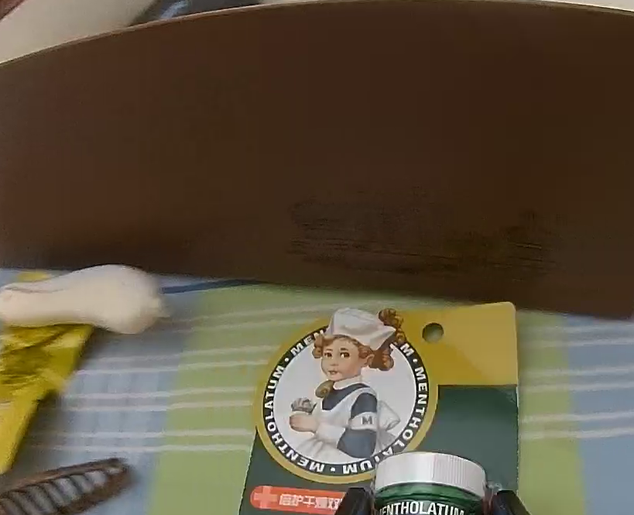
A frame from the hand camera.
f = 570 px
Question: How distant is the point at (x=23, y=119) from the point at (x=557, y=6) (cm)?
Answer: Estimated: 18.1 centimetres.

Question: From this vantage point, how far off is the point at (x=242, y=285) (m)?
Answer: It's roughly 0.241 metres from the lens.

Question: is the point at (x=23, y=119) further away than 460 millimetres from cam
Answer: no

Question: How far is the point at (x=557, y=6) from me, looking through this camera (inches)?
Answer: It's roughly 4.4 inches from the lens.

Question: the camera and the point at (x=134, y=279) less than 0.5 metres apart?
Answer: yes

